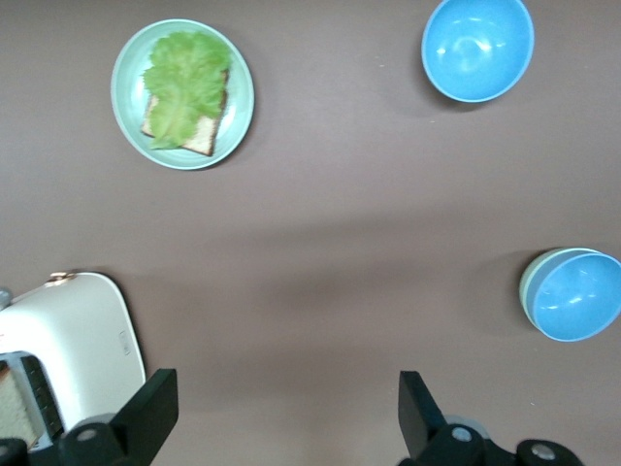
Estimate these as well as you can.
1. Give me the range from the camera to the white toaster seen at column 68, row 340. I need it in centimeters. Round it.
48 centimeters.
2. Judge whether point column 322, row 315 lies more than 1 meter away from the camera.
No.
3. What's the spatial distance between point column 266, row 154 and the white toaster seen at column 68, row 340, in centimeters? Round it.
36 centimeters.
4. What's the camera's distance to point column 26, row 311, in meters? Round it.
0.47 meters.
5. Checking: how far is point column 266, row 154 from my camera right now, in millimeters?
552 millimeters.
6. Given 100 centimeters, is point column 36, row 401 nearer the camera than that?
Yes.
